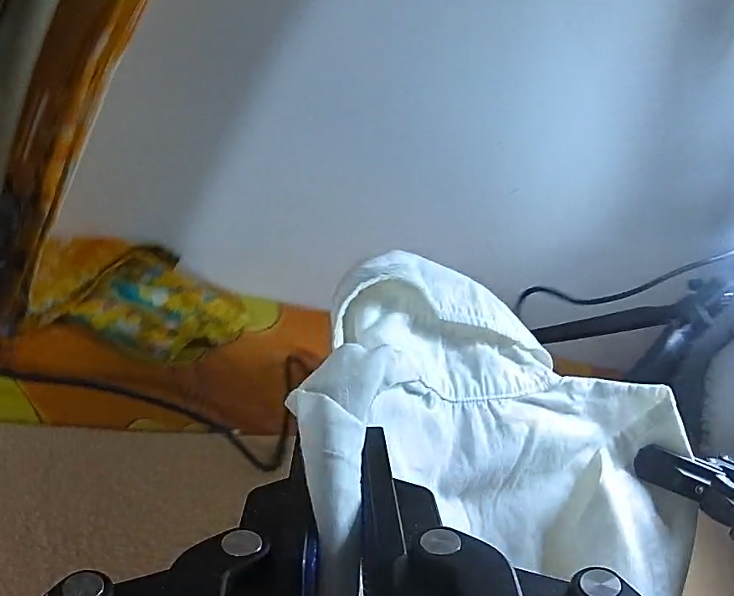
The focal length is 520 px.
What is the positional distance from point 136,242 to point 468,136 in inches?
7.49

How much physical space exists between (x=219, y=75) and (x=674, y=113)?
12.65 inches

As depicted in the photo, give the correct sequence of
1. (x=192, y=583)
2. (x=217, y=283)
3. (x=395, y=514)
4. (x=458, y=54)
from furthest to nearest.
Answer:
(x=217, y=283), (x=458, y=54), (x=395, y=514), (x=192, y=583)

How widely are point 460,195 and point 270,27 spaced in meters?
0.161

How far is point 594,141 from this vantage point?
12.48 inches

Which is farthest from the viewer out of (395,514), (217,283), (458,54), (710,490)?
(217,283)

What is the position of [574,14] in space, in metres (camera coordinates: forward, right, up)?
(0.239, 0.117, 0.157)

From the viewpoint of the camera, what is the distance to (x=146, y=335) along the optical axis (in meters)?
0.216

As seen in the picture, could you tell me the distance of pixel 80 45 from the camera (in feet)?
0.433

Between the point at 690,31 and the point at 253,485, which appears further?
the point at 690,31

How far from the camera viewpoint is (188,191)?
0.790ft

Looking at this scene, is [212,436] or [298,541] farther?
[212,436]

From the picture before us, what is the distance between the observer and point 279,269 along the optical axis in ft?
0.987

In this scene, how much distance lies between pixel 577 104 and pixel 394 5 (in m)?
0.143

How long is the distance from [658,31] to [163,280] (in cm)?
33.3

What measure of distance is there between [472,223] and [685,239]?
0.874 ft

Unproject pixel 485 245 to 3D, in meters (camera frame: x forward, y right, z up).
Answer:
(0.356, 0.083, 0.037)

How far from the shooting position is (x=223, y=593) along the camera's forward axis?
6.3cm

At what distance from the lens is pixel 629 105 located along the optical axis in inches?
11.89

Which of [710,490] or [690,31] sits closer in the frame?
[710,490]

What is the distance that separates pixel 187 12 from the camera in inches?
7.00

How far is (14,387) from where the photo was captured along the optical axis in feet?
0.534

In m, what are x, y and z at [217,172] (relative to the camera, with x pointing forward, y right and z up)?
(0.240, -0.073, 0.062)
